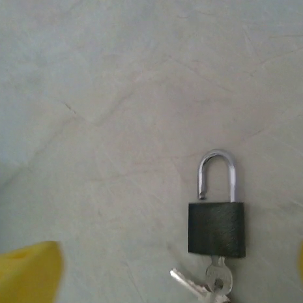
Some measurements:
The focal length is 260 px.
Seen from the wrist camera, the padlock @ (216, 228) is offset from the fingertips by 21 millimeters to the right.
